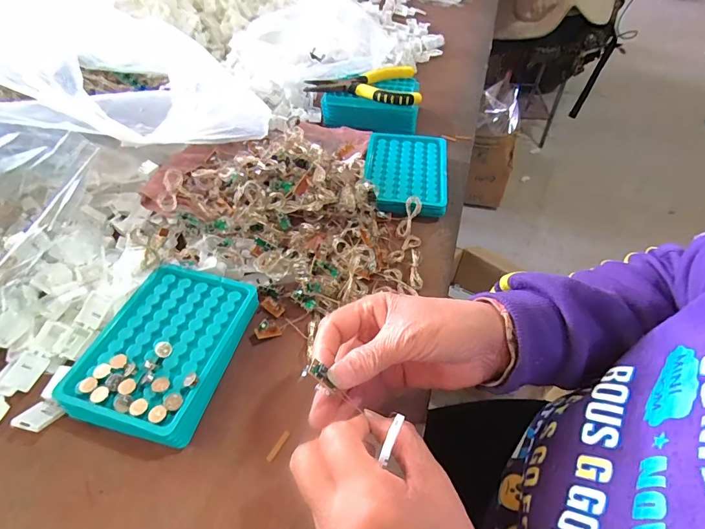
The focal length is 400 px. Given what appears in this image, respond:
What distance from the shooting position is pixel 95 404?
0.27 meters

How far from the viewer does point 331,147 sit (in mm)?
525

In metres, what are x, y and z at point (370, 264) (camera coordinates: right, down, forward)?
(0.017, 0.000, 0.377)

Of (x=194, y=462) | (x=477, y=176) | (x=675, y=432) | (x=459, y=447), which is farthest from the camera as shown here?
(x=477, y=176)

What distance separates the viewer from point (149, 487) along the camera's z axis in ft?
0.88

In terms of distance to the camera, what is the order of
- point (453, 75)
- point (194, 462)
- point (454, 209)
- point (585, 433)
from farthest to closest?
point (453, 75)
point (454, 209)
point (194, 462)
point (585, 433)

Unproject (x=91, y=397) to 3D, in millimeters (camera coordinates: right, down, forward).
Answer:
(-178, 90, 273)

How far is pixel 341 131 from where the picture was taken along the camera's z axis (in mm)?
549

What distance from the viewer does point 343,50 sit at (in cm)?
66.6

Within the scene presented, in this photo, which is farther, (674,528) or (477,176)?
(477,176)

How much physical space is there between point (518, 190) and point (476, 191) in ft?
1.20

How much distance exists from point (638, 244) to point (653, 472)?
1.60m

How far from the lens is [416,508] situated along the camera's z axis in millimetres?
190

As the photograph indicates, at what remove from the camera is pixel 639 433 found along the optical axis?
0.22 metres

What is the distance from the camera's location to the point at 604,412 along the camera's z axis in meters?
0.25

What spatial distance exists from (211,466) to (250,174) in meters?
0.26

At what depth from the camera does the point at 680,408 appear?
0.20 metres

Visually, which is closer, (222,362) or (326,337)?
(326,337)

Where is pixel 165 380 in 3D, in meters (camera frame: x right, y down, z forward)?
(-0.132, 0.082, 0.283)

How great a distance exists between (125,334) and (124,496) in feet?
0.37

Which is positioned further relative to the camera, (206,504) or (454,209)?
(454,209)

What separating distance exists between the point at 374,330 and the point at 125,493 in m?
0.20

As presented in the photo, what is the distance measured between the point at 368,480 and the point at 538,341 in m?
0.14
